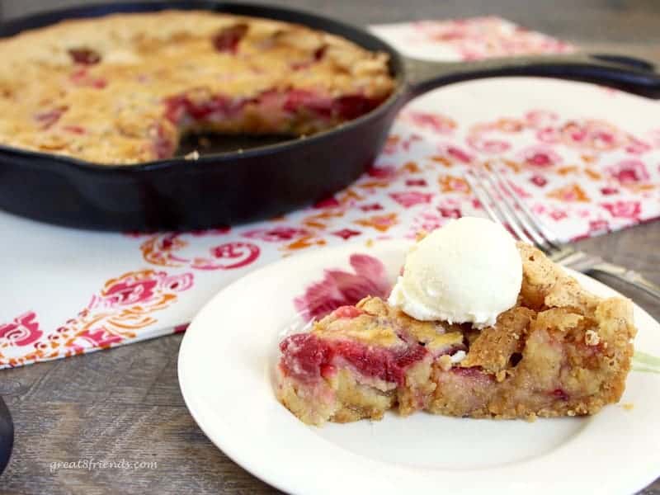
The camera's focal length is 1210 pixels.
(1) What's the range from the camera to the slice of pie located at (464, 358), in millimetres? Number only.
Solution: 373
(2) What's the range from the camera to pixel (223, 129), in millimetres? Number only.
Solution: 624
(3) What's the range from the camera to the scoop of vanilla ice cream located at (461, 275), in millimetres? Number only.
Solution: 376
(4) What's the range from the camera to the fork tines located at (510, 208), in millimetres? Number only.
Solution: 516
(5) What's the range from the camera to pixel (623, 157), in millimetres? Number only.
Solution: 584
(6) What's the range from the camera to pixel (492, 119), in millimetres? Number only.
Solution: 640
